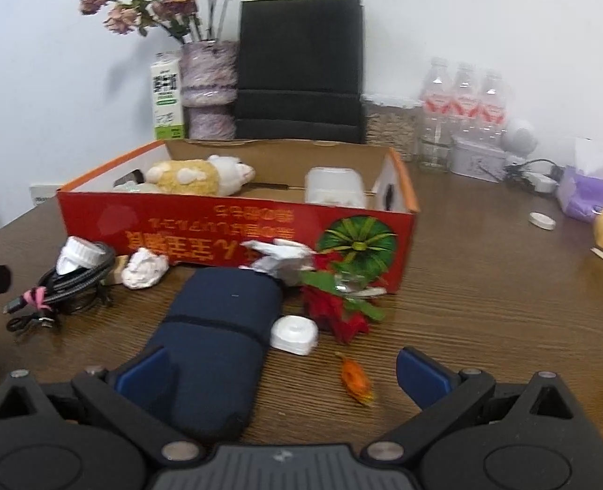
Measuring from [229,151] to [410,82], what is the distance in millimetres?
457

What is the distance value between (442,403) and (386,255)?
18.7 cm

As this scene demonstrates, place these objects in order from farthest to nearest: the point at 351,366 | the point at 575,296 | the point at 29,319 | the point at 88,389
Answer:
1. the point at 575,296
2. the point at 29,319
3. the point at 351,366
4. the point at 88,389

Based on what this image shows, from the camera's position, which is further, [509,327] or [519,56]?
[519,56]

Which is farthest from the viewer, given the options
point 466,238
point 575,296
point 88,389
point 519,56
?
point 519,56

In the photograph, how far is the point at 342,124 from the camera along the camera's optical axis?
0.649m

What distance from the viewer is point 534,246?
1.203 feet

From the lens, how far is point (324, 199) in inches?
14.57

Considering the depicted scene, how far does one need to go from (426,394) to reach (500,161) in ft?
2.060

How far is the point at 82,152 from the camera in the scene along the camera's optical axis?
959 millimetres

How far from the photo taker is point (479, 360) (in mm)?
210

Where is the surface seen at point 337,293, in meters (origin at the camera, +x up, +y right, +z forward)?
(-0.030, 0.022, 0.215)

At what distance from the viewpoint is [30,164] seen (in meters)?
1.041

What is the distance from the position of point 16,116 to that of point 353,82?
126.9cm

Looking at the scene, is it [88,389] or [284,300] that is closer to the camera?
[88,389]

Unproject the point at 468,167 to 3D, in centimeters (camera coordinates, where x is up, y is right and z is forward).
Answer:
(15.2, 32.0, 60.7)

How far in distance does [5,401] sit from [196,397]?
0.106 m

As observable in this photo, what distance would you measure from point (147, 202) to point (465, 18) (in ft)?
2.404

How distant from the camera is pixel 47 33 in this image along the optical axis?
0.777 meters

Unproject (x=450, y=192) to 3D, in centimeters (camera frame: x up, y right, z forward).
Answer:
(8.5, 23.5, 51.4)

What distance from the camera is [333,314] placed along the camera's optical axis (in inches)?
8.44

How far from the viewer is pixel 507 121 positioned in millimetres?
625

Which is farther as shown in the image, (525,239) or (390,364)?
(525,239)
